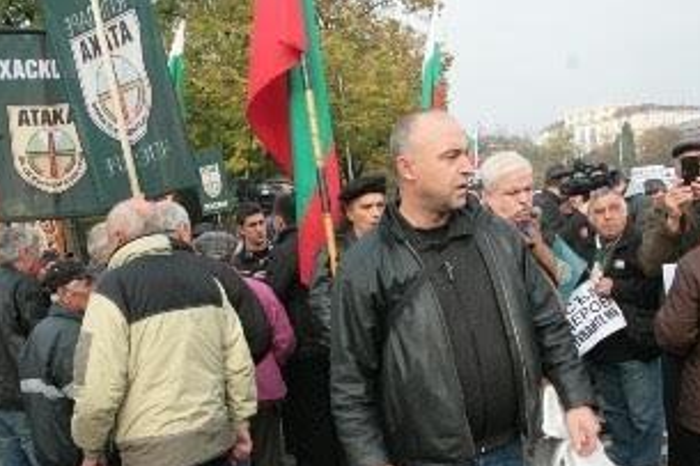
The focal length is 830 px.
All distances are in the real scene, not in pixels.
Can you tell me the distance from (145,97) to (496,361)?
11.1ft

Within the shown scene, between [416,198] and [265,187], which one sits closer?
[416,198]

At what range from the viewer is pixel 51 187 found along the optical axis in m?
6.36

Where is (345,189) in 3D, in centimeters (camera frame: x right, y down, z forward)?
(-3, -24, 482)

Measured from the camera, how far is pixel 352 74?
31888 millimetres

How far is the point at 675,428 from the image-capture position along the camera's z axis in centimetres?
358

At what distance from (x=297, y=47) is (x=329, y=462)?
9.04 feet

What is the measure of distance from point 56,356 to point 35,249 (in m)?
1.51

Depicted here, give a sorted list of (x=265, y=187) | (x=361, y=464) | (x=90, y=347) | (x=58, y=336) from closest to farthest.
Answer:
(x=361, y=464) < (x=90, y=347) < (x=58, y=336) < (x=265, y=187)

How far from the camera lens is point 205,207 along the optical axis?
15.9 m

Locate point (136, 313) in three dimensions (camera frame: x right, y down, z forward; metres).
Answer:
(-0.86, 0.33, 3.29)

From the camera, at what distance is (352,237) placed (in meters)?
4.81

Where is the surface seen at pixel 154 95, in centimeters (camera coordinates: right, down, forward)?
(-122, -85, 523)

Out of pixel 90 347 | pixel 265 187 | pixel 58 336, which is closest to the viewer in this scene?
pixel 90 347

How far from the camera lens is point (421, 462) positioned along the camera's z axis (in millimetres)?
2800

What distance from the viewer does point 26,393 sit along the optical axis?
4394 millimetres

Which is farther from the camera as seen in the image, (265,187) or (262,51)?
(265,187)

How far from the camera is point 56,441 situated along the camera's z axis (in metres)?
4.26

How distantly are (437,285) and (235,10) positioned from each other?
30.3m

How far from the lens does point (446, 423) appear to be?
9.01 ft

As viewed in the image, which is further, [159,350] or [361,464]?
[159,350]

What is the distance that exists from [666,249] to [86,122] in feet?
12.5

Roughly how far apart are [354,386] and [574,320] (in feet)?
7.07
